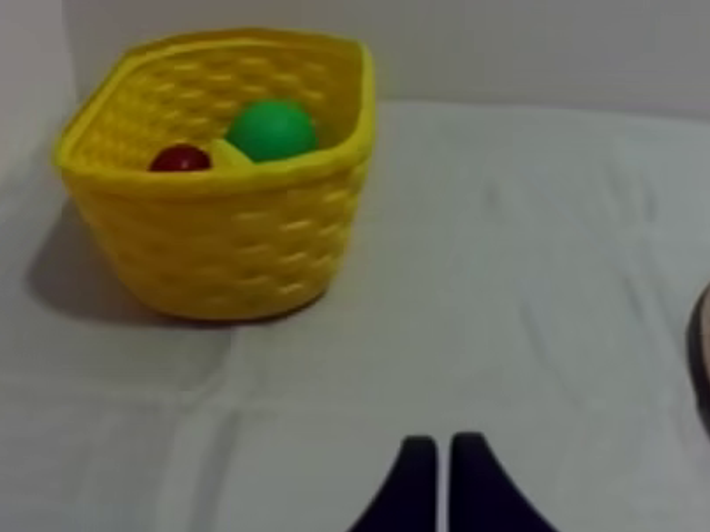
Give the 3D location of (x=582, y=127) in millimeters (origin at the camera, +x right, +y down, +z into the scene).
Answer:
(211, -131, 604)

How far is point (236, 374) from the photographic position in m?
0.38

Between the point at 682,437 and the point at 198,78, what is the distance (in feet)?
1.39

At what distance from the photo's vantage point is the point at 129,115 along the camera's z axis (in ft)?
1.55

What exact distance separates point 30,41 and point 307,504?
0.51 metres

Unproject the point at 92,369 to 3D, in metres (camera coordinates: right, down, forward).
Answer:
(-0.159, 0.061, 0.386)

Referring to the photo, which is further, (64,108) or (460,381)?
(64,108)

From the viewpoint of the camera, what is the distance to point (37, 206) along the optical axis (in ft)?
1.73

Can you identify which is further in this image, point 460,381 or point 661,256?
point 661,256

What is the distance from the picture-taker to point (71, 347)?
40.1 cm

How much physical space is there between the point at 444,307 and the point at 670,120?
0.37 metres

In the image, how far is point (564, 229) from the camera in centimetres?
47.5

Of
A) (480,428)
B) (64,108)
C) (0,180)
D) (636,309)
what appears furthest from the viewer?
(64,108)

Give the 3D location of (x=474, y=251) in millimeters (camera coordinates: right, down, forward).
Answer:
(82, -10, 461)

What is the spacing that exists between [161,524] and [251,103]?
314 millimetres

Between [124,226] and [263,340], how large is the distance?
0.11 meters

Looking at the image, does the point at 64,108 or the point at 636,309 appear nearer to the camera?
the point at 636,309

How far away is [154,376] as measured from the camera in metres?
0.38

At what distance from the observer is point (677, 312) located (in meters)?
0.40

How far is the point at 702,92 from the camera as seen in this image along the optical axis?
615mm

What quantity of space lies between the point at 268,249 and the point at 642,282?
0.24m

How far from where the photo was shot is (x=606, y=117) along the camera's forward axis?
622mm

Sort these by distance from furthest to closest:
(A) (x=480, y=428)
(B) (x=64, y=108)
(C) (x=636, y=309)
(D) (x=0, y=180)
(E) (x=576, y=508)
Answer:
(B) (x=64, y=108) > (D) (x=0, y=180) > (C) (x=636, y=309) > (A) (x=480, y=428) > (E) (x=576, y=508)
